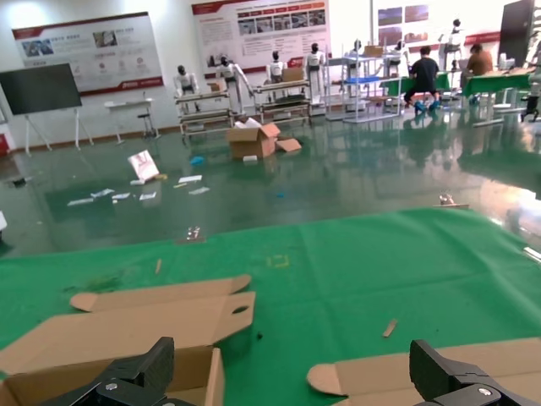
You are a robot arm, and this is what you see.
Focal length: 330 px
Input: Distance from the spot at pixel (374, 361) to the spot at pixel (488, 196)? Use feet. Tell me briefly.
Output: Approximately 9.8 ft.
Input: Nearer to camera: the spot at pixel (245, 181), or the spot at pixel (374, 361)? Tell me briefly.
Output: Closer: the spot at pixel (374, 361)
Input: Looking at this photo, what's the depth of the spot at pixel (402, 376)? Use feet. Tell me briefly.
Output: I'd estimate 1.2 ft.
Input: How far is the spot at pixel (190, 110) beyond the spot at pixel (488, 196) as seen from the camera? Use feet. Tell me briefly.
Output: 12.4 ft farther.
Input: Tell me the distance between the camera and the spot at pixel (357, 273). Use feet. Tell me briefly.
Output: Somewhere near 1.8 ft.
